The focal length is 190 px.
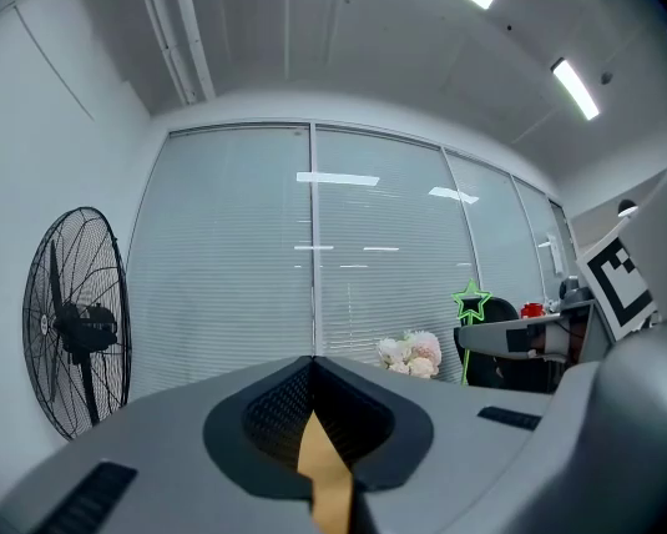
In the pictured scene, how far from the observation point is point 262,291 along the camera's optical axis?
0.87 metres

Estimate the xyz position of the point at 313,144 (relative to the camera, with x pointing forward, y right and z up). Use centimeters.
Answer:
(113.0, -12.4, 83.0)

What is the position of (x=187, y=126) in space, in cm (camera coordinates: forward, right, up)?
(97.0, -107.4, 105.9)

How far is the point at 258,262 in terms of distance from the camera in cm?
90.0

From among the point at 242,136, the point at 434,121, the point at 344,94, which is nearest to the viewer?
the point at 242,136

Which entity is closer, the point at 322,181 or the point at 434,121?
the point at 322,181

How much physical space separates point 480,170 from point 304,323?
6.884 ft

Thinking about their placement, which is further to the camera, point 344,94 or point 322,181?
point 344,94

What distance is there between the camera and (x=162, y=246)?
0.81m

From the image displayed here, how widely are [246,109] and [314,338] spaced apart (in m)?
1.69

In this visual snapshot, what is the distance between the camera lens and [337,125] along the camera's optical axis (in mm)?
1196

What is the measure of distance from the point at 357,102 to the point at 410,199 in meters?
1.03

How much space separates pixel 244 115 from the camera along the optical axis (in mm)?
1089

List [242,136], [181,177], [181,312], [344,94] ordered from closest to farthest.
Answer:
1. [181,312]
2. [181,177]
3. [242,136]
4. [344,94]

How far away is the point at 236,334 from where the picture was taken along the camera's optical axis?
0.80 m

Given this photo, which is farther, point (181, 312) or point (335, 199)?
point (335, 199)

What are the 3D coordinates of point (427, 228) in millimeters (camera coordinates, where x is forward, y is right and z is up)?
(1152, 607, 243)

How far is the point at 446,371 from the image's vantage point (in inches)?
38.17

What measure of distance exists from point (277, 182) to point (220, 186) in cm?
34.8

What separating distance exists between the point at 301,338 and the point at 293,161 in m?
1.04

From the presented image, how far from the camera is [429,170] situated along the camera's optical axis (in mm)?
1300

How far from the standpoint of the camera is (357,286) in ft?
3.18

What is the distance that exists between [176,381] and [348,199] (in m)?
1.37
